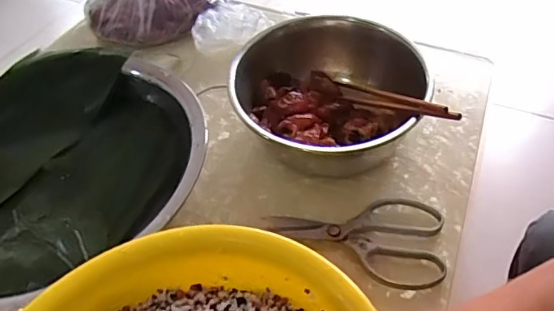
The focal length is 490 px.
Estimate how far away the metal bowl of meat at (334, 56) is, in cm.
63.6
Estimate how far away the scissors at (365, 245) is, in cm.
54.4
